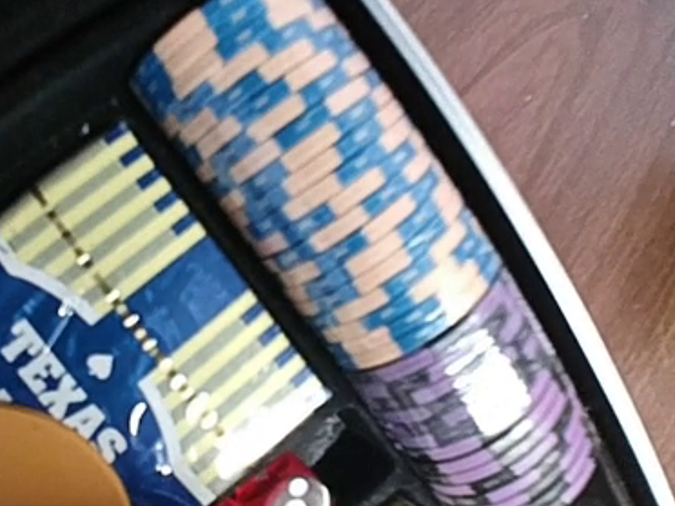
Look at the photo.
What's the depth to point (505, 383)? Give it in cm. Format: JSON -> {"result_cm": 11.0}
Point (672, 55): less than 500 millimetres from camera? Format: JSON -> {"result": true}
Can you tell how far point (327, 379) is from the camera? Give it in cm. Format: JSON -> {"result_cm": 12.1}
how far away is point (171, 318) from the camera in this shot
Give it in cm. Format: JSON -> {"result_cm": 10.3}
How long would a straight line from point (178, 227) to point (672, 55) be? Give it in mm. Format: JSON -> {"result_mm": 207}
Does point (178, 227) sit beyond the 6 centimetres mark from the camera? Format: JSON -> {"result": true}
